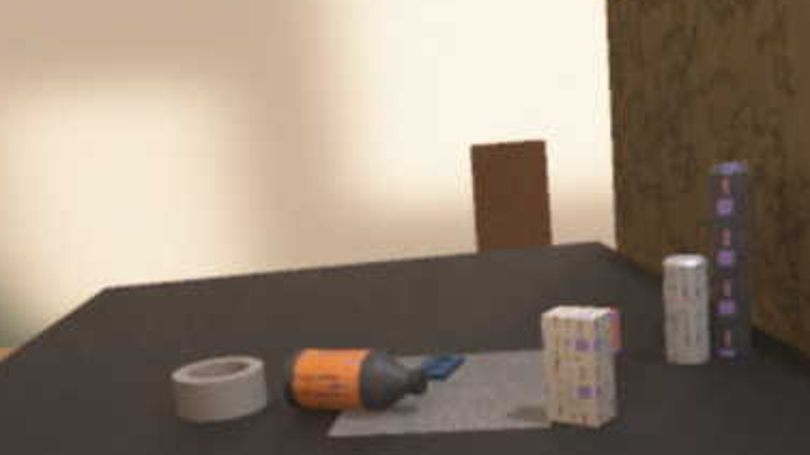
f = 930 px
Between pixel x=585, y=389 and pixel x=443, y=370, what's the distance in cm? 27.4
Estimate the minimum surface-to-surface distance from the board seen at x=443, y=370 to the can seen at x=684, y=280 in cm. 27.0
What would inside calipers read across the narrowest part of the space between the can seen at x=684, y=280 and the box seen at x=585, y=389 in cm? 19.5
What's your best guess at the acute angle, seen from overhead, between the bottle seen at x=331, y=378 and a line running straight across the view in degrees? 23
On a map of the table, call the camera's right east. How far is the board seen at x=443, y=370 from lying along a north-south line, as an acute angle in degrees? 20
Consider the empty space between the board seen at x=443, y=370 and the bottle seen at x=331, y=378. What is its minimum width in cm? 8.0
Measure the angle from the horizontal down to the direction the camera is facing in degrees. 7
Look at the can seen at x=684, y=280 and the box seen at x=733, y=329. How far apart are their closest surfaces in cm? 1.2
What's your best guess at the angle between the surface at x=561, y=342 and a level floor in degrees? 90
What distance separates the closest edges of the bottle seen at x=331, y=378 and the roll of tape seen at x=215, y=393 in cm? 4.9
